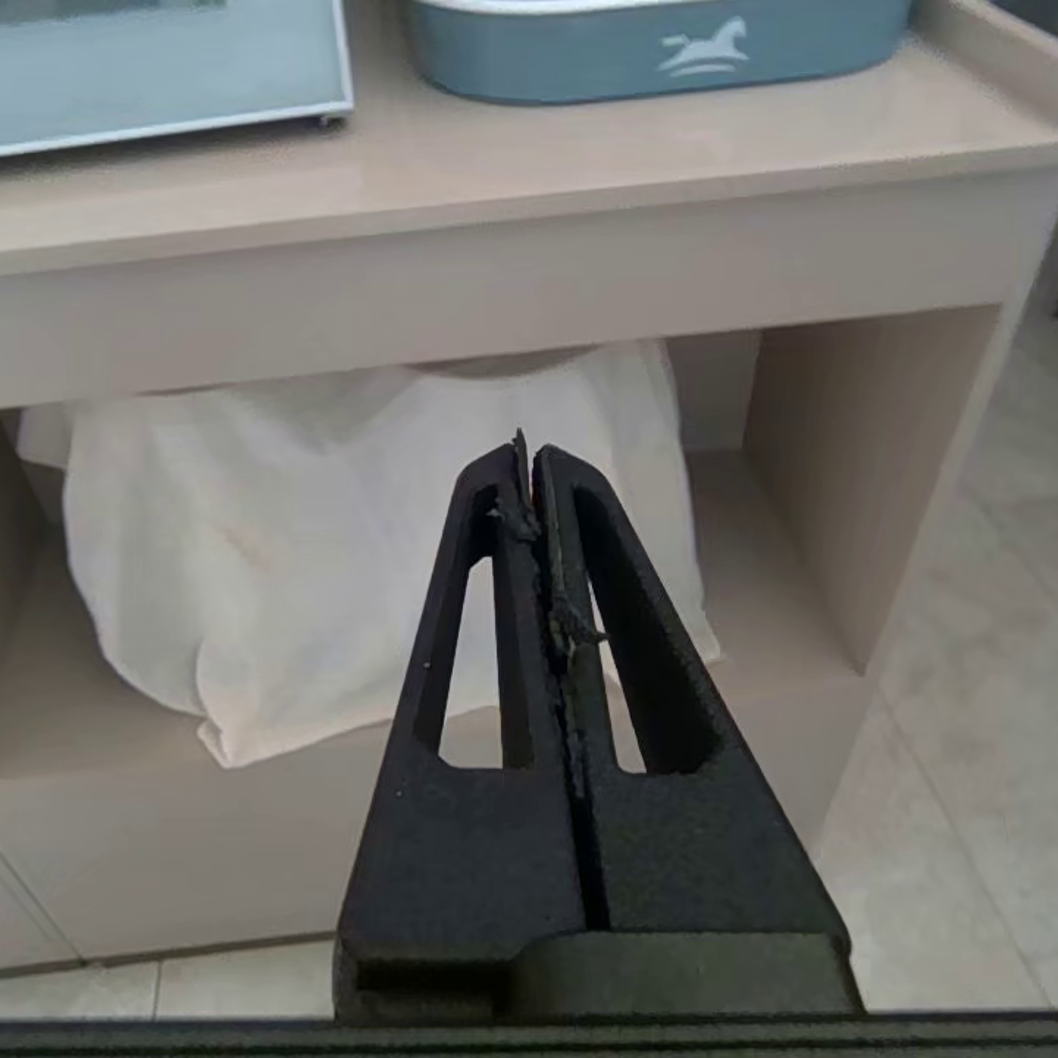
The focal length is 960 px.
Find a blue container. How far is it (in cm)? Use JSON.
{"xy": [501, 49], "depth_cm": 58.0}
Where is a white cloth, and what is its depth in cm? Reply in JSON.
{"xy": [253, 501], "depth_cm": 75.9}
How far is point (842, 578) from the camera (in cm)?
86.7
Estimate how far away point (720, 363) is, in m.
1.02
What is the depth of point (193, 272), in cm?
52.0
